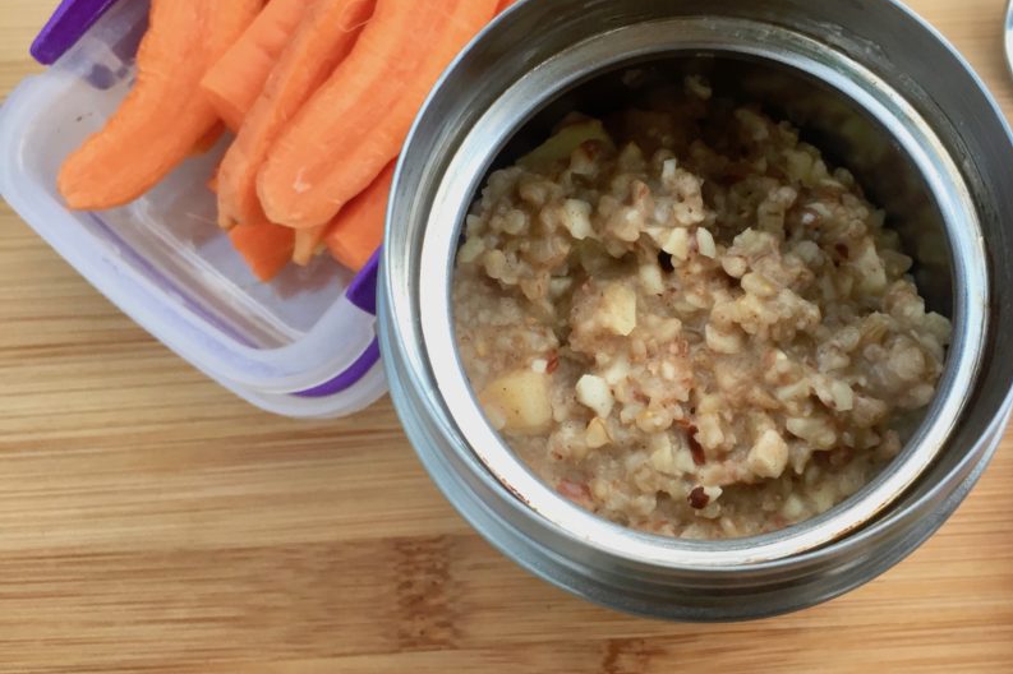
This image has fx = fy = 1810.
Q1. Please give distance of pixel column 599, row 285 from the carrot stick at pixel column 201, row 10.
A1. The distance is about 8.9 cm.

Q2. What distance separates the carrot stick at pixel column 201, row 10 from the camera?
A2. Roughly 31.7 cm.

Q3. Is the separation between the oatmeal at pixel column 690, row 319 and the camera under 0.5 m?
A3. Yes.

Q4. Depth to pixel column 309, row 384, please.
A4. Somewhere near 31.0 cm.

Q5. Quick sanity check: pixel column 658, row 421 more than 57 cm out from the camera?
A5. No.

